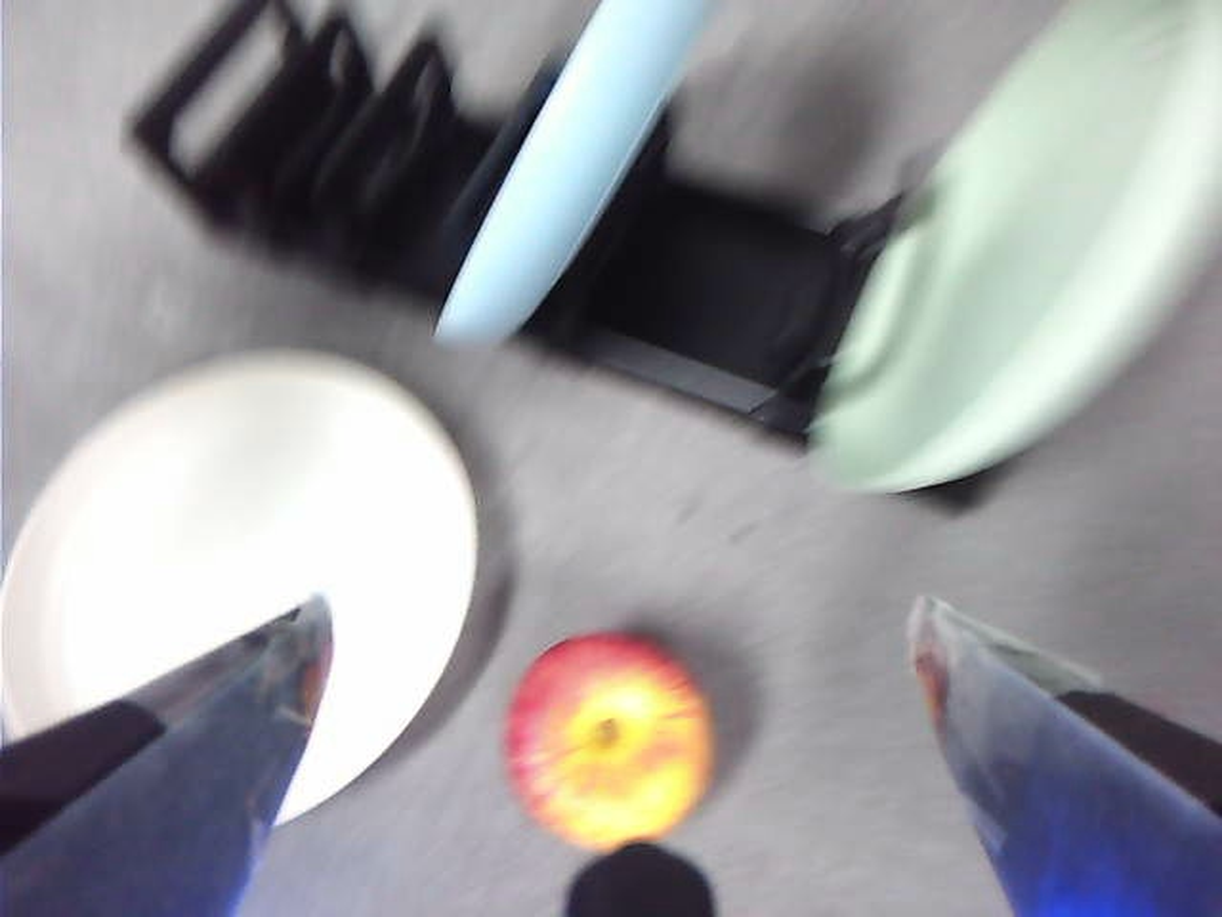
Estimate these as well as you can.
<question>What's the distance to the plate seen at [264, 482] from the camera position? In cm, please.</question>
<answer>It's roughly 39.0 centimetres from the lens.</answer>
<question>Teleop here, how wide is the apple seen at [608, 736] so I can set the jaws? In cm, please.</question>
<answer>That'd be about 6.7 centimetres.</answer>
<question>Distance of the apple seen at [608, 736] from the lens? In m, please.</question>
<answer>Estimated at 0.281 metres.</answer>
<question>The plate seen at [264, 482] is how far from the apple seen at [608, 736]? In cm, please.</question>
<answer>Somewhere around 20.8 centimetres.</answer>
